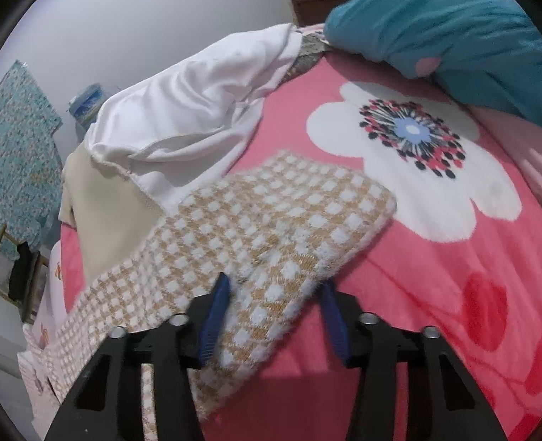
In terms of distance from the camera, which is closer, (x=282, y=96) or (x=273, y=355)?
(x=273, y=355)

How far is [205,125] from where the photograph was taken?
0.20m

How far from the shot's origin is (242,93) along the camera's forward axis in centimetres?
26.5

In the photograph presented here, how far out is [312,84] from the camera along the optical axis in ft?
0.92

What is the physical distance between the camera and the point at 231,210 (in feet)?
0.45

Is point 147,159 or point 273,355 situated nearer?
point 273,355

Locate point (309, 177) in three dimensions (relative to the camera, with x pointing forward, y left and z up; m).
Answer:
(0.145, -0.026, 0.029)

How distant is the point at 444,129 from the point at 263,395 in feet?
0.95

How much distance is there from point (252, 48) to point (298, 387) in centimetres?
40.9

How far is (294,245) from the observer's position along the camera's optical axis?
110mm

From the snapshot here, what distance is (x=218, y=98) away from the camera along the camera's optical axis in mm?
227

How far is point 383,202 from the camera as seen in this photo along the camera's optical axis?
0.383 feet

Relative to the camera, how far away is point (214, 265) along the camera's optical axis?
0.12 metres

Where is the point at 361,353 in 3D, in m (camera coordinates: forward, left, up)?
(0.059, -0.030, -0.044)

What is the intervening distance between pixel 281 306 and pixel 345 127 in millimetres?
192

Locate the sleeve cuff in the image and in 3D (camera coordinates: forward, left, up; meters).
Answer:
[288, 236], at (0.116, -0.009, -0.008)

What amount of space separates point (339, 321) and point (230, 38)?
0.47m

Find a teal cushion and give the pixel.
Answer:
(447, 37)

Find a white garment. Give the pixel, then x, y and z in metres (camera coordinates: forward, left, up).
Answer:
(184, 111), at (0.201, 0.094, 0.118)

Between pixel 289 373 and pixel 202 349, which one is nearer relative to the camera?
pixel 202 349
